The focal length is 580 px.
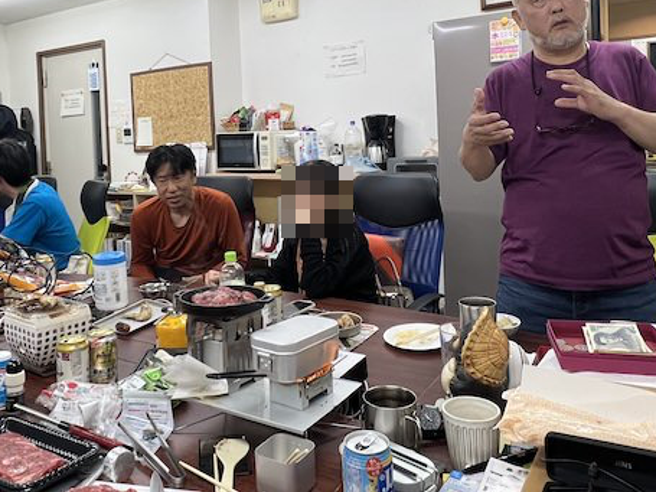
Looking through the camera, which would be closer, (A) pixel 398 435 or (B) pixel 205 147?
(A) pixel 398 435

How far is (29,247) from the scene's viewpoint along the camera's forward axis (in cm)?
314

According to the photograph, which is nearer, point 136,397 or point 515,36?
point 136,397

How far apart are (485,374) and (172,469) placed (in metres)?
0.68

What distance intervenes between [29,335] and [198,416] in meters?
0.58

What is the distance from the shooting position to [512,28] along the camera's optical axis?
3504mm

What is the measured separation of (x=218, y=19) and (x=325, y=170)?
337 centimetres

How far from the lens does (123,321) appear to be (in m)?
2.09

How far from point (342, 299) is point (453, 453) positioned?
4.03ft

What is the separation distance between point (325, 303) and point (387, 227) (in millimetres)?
993

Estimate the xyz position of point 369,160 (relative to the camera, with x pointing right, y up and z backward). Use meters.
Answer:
(0.31, 0.70, -4.56)

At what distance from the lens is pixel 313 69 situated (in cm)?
485

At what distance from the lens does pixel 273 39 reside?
4.99 metres

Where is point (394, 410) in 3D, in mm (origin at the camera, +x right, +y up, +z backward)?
(124, -315, -1271)

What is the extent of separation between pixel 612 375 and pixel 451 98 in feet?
8.95

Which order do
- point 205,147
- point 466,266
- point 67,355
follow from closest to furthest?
point 67,355, point 466,266, point 205,147

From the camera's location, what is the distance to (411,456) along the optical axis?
47.3 inches

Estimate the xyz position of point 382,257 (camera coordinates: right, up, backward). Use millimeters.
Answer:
(249, -26, -2923)

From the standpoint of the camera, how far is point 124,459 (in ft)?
4.09

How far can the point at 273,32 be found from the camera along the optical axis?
16.3 feet

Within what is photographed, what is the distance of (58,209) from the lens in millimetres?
3159

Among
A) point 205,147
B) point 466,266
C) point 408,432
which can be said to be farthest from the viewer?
point 205,147

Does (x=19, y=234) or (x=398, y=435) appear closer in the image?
(x=398, y=435)
